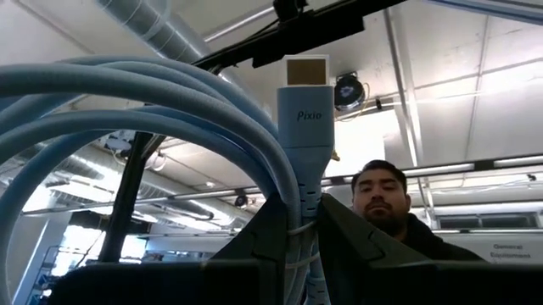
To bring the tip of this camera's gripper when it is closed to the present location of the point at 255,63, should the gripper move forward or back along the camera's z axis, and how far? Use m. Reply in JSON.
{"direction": "forward", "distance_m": 0.516}

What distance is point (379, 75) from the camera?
2.473 m

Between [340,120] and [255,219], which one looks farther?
[340,120]

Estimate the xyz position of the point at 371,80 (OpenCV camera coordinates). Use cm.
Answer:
(90.4, -69.1, 254.2)

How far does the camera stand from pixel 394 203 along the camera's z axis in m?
0.786

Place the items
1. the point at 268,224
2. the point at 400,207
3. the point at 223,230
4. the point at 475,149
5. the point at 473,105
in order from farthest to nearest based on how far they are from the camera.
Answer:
the point at 223,230 → the point at 475,149 → the point at 473,105 → the point at 400,207 → the point at 268,224

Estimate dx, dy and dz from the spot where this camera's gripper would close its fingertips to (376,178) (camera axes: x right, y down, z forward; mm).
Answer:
(299, 51, 718)

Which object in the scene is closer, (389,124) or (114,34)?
(114,34)

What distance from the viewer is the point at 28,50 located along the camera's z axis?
235.3cm

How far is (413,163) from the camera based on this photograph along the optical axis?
311.2cm

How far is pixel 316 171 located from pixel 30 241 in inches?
236.02

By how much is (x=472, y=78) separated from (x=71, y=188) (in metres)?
5.401

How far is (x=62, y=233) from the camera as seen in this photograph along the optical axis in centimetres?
468.4

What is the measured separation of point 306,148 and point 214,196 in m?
3.703

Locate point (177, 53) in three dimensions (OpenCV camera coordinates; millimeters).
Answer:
(-615, -652, 1754)

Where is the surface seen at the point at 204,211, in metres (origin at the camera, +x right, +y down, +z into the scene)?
(-1.315, 1.061, 5.186)

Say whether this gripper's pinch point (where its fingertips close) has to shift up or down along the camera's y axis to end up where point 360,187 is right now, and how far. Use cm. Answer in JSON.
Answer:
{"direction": "down", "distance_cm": 8.1}

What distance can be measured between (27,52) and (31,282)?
3.779m

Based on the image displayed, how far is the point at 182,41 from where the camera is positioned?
1.703 m

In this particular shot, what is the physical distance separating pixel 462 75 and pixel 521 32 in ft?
1.660

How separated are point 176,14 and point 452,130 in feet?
10.251

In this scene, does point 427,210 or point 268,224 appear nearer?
point 268,224

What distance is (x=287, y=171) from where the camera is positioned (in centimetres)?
9.2

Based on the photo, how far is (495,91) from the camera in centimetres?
265.6

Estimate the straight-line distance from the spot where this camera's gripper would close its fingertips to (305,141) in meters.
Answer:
0.028

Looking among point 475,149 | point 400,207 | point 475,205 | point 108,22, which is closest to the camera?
point 400,207

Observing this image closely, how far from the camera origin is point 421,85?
105.62 inches
